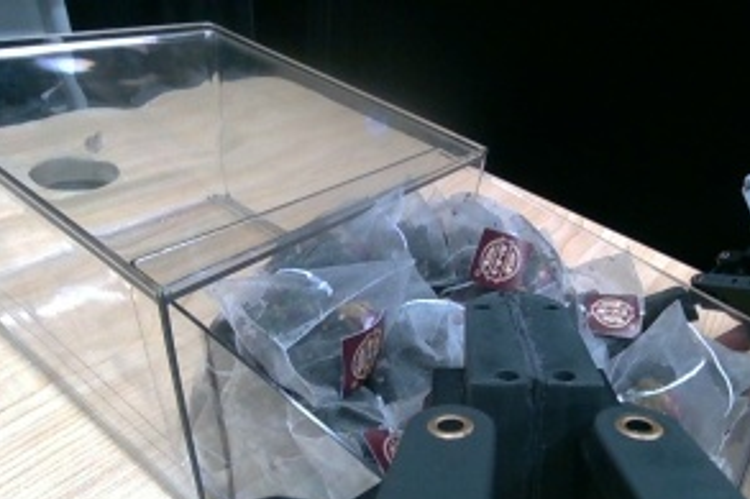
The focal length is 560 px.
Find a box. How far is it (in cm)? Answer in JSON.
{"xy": [136, 157], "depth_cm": 30.8}
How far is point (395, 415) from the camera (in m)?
0.157
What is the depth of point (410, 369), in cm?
16.8
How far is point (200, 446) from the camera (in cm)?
18.2
